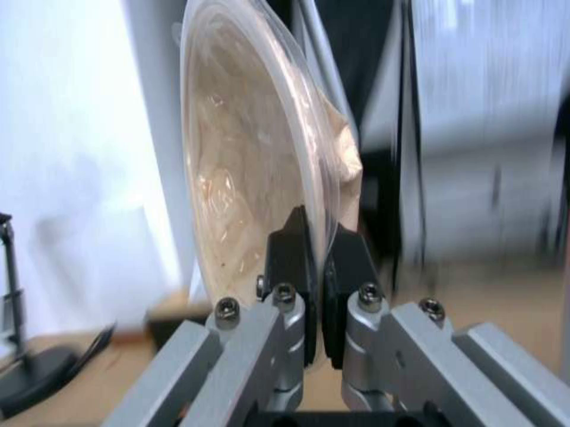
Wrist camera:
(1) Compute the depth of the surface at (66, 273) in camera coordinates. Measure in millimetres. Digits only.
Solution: 729
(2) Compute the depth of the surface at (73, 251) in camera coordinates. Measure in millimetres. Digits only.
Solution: 709
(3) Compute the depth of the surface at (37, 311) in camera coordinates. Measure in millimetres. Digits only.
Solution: 779
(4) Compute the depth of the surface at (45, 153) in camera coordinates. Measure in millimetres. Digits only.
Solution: 674
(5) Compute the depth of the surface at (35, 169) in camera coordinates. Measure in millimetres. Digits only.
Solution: 691
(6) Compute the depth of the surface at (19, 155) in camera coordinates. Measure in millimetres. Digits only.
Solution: 694
